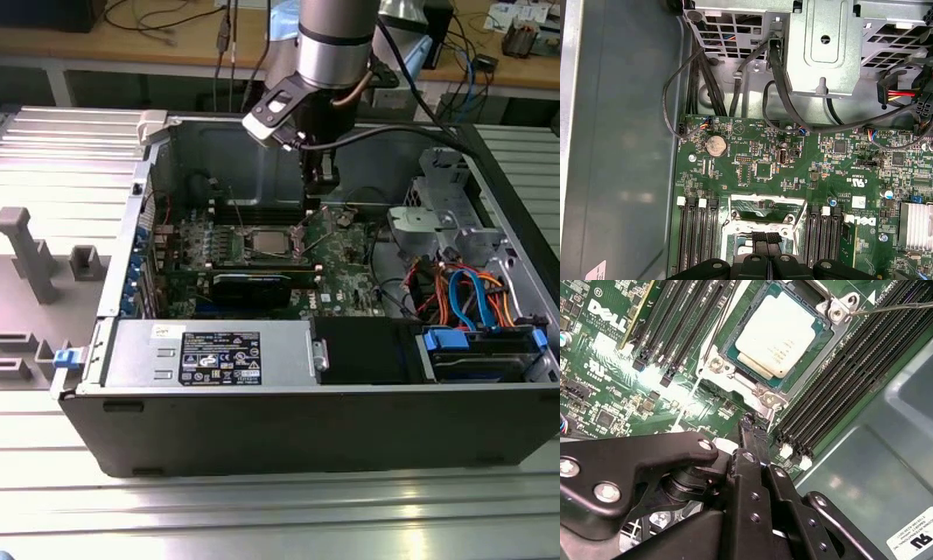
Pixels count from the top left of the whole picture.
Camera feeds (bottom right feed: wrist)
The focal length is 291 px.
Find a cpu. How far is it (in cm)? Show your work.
Pixel: (779, 338)
Endpoints: (750, 318), (802, 353)
Size in the image = √((802 - 750)² + (353 - 318)²) = 63 px
Real size ≈ 4.3 cm
Depth = focal length · real size / size in the image = 291 · 4.3 / 63 = 19.9 cm
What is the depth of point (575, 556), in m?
0.06
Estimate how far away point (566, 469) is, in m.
0.07
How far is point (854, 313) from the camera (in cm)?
18.3
